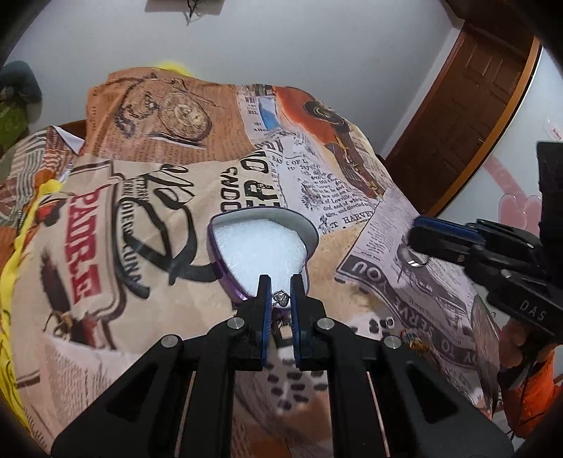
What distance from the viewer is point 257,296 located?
10.0 centimetres

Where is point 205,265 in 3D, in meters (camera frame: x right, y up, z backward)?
(-0.069, -0.034, -0.183)

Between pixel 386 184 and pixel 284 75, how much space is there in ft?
3.714

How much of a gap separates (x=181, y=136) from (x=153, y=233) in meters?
0.277

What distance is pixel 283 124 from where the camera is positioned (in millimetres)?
556

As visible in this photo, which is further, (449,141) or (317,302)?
(449,141)

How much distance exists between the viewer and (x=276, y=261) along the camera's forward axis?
0.182 meters

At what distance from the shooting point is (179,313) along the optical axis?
14.9cm

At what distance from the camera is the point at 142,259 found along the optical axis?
6.06 inches

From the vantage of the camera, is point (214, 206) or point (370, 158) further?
point (370, 158)

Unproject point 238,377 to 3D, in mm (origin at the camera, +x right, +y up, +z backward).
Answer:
(-31, -109, -126)

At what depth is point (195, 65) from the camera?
885 mm

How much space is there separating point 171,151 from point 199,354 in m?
0.364

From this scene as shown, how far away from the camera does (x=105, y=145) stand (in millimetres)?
263

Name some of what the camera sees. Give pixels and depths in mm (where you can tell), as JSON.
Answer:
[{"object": "wooden door", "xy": [468, 116]}, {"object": "purple heart-shaped box", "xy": [260, 248], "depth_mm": 187}, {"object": "small silver jewel", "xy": [282, 298]}, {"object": "small bead", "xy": [389, 321], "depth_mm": 164}, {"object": "printed bedspread", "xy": [169, 166]}]

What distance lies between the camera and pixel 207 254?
0.190m

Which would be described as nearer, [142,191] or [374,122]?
[142,191]

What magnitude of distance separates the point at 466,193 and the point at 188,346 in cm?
139.6
